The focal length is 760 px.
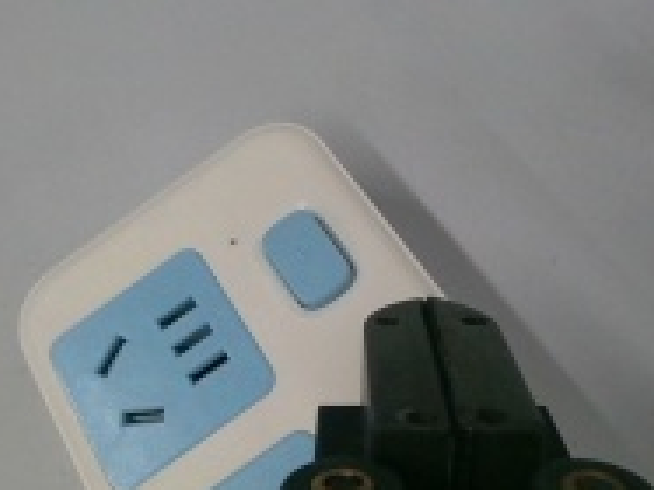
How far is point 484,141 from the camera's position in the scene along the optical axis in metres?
0.17

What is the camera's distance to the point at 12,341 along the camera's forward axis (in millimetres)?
183

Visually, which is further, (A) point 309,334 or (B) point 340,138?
(B) point 340,138

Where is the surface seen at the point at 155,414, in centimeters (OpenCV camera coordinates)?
(-3.0, 3.0, 13.2)

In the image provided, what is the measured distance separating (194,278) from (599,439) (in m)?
0.08

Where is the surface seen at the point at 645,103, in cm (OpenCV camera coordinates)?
(6.9, -3.0, 16.5)

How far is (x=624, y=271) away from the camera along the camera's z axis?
152mm

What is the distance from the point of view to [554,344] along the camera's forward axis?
0.15m

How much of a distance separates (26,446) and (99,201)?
0.203ft

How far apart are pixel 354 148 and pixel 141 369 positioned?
7.4 cm

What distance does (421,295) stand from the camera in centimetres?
12.5

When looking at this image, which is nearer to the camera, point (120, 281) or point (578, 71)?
point (120, 281)

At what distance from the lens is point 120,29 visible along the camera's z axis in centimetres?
21.6

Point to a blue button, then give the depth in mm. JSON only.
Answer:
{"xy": [309, 257], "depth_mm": 136}

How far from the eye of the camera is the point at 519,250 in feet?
0.52

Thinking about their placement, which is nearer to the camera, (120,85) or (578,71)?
(578,71)

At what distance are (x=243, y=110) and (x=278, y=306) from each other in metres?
0.07

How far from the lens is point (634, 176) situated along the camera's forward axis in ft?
0.52
